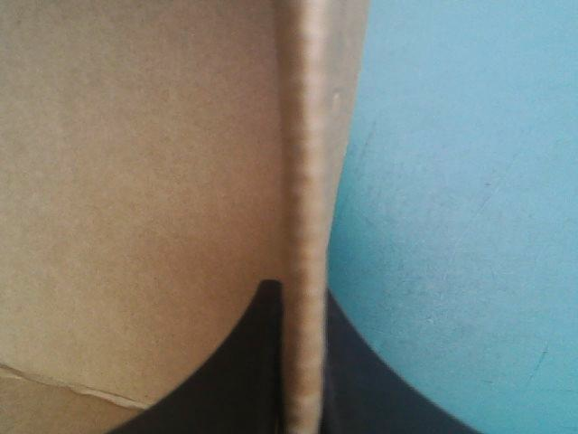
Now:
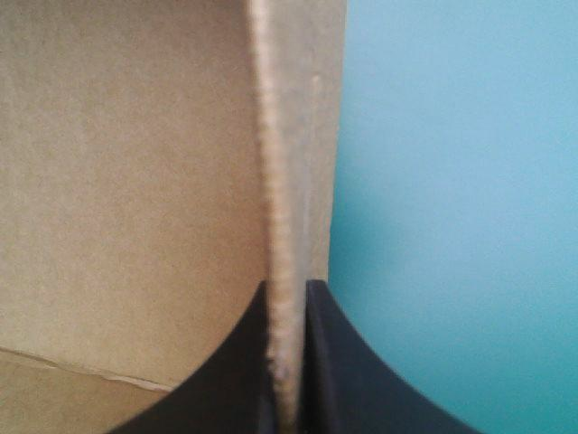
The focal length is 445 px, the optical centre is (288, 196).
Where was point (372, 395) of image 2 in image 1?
on the gripper
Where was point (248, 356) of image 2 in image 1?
on the gripper
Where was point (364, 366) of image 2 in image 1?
on the gripper
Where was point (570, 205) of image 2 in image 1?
out of view
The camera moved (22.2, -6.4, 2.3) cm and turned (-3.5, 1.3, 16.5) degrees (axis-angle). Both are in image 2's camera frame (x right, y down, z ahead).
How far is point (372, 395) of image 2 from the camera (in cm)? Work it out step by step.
Match in image 1: it moves with the camera, so can't triangulate
Depth: about 7.0 cm
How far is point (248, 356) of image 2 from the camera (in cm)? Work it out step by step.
Match in image 1: it moves with the camera, so can't triangulate
Depth: about 8.1 cm
